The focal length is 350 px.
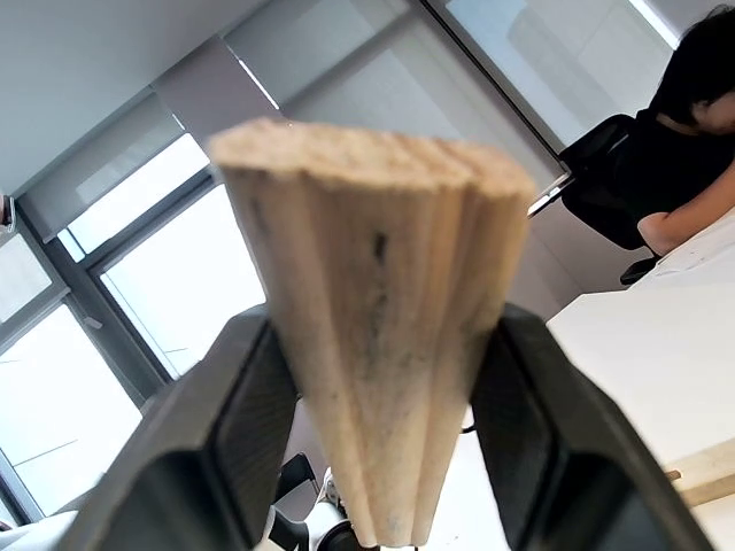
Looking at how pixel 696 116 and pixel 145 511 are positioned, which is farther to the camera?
pixel 696 116

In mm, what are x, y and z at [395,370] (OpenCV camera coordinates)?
(5, 16, 72)

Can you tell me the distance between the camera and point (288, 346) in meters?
0.072

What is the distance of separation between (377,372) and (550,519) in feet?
0.131

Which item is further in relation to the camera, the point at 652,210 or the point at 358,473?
the point at 652,210

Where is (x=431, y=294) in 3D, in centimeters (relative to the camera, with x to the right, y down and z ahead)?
(1.1, 0.0, 6.3)

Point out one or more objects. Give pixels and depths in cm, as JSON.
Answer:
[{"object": "leg", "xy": [372, 286], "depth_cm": 6.2}]

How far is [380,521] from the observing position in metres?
0.114

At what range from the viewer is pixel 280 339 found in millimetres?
71

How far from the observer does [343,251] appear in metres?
0.060

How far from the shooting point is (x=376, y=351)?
0.069 meters

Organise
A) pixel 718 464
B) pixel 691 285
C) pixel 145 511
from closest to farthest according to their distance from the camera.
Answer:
pixel 145 511
pixel 718 464
pixel 691 285

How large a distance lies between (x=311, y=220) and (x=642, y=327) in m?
0.710

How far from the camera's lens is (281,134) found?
0.212 ft

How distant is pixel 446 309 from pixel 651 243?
1080 mm

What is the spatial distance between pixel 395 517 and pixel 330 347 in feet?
0.253

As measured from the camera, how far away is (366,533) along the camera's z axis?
0.120 metres

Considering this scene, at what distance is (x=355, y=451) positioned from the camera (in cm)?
9.0
